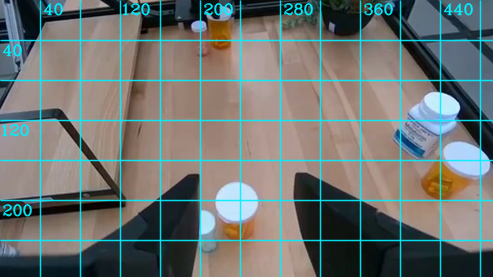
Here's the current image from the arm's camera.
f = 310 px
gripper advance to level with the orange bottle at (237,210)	17.4cm
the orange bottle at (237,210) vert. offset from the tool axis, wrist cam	12.9cm down
